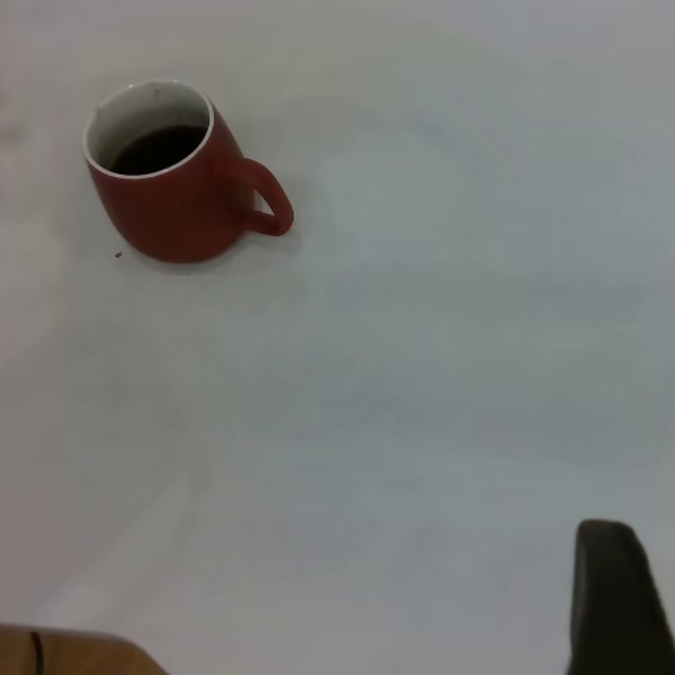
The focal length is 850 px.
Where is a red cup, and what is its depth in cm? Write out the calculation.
Position in the image: (179, 197)
Edges: (118, 232), (233, 135)
Span in the image = √((233 - 118)² + (232 - 135)²) = 150 px
Actual span ≈ 10.1 cm
Depth = focal length · actual span / span in the image = 850 · 10.1 / 150 = 57.2 cm
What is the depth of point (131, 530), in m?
0.493
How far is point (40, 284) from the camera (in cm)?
58.2
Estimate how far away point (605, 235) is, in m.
0.575
